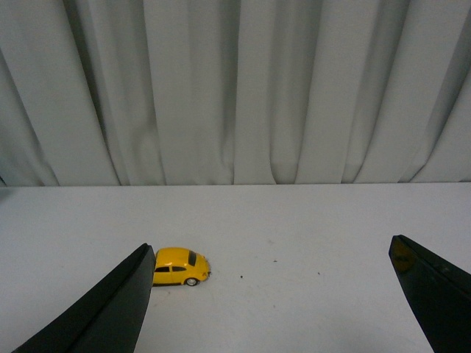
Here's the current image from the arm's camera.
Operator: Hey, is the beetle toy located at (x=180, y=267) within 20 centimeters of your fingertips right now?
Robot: No.
